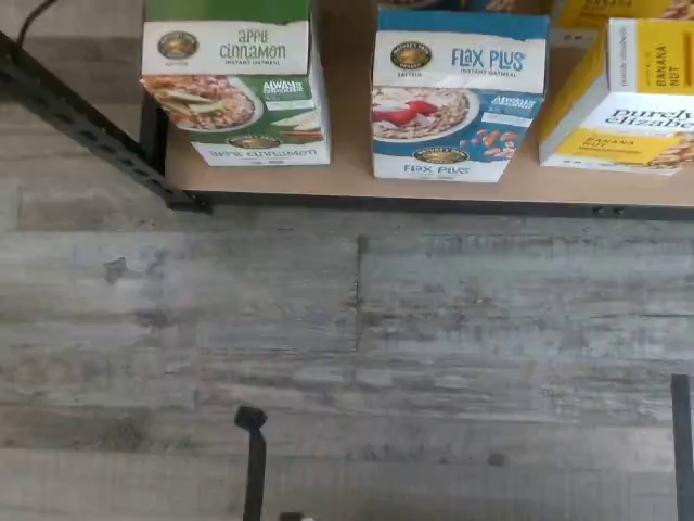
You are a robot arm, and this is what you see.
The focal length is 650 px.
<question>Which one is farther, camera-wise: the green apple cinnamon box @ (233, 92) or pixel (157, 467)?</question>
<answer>Pixel (157, 467)</answer>
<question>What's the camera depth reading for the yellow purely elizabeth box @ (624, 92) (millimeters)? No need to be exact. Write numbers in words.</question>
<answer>Four hundred seventy-two millimetres</answer>
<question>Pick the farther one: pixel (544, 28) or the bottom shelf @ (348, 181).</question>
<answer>The bottom shelf @ (348, 181)</answer>
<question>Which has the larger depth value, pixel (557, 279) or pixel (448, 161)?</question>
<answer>Pixel (557, 279)</answer>
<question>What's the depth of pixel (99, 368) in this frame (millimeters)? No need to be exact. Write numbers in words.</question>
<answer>Seven hundred forty-four millimetres</answer>
